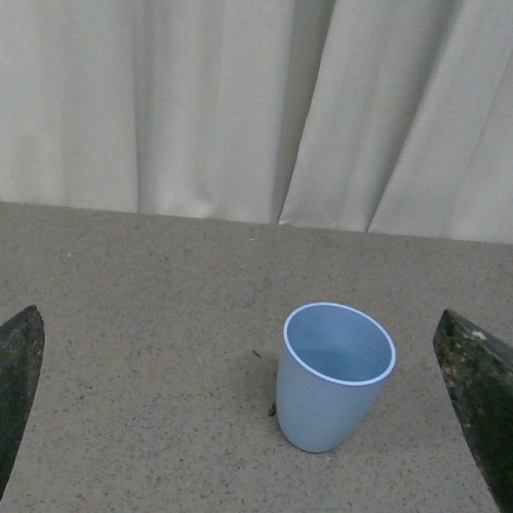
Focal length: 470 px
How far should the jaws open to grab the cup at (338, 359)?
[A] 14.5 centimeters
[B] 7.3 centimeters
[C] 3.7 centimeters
B
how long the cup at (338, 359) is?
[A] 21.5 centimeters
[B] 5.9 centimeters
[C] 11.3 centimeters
C
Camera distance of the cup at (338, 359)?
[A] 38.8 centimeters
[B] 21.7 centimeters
A
